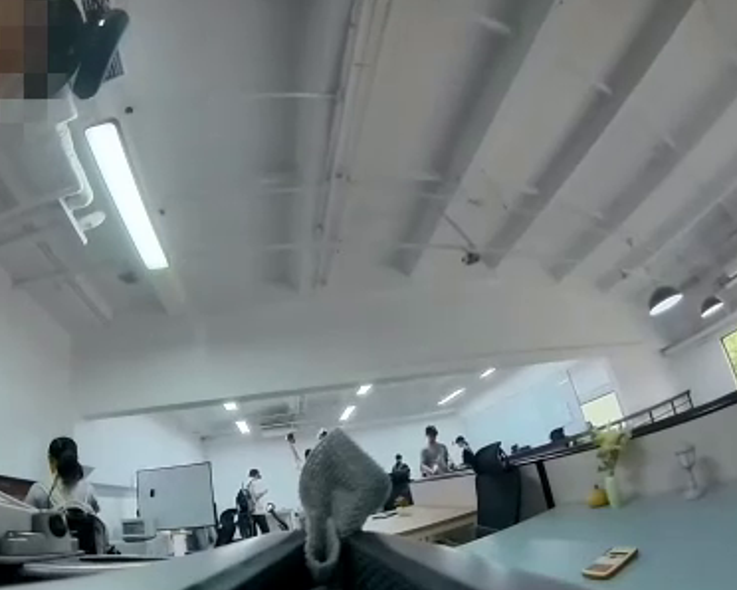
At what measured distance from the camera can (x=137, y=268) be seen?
200.4 cm

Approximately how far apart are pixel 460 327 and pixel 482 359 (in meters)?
0.480

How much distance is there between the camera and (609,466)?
2.759 feet

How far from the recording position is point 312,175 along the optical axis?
7.843 feet

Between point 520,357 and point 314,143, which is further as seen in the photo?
point 520,357

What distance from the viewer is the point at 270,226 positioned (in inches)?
111.57

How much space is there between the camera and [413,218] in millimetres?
3441

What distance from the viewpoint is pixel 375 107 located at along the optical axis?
234.5 cm

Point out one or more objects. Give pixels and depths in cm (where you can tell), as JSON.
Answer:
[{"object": "calculator", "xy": [613, 559]}, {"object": "cloth", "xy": [337, 482], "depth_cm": 8.2}]

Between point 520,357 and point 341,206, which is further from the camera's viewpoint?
point 520,357

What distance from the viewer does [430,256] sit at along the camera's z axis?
12.546ft

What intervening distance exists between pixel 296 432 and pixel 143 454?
254.9 centimetres

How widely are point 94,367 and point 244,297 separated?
72.62 inches

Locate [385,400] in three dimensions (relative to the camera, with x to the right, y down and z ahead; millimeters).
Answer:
(317, 1818, 4927)

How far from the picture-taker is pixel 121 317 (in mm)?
2738

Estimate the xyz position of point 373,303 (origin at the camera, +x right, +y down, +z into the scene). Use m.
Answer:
(0.060, 0.103, 3.586)

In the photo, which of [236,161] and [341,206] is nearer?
[236,161]

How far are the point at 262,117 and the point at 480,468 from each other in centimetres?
274.3
